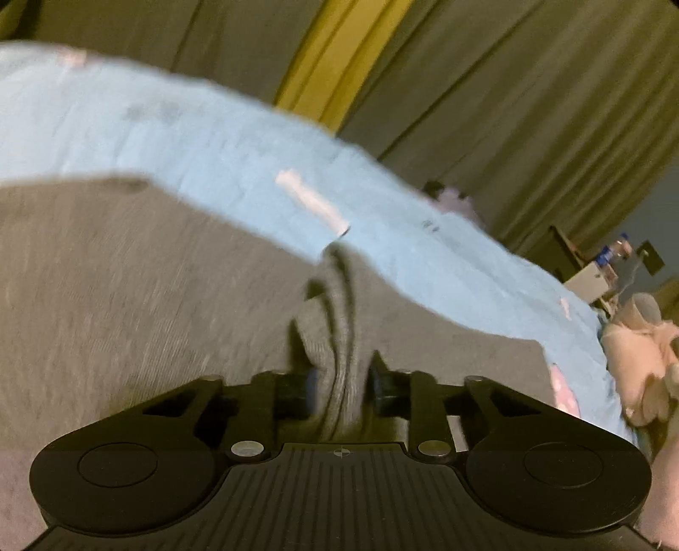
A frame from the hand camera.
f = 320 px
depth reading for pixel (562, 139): 36.9 in
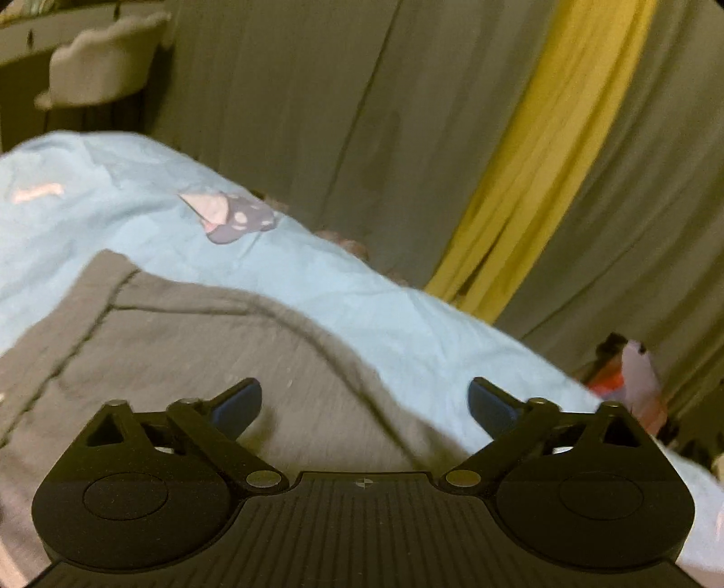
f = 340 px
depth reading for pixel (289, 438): 7.0 in
